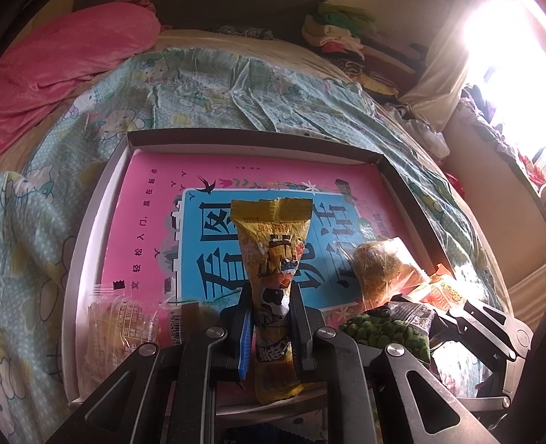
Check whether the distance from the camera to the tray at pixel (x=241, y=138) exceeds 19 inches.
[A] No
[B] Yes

A

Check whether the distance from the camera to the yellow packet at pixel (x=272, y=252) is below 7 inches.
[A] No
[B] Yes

B

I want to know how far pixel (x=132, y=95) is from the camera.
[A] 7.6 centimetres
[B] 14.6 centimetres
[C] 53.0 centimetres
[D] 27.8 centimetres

D

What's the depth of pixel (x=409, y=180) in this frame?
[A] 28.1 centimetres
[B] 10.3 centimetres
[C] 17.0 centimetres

A

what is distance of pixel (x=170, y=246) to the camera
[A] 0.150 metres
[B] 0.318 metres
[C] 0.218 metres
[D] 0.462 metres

A

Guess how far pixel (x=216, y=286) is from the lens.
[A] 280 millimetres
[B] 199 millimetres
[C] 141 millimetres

C

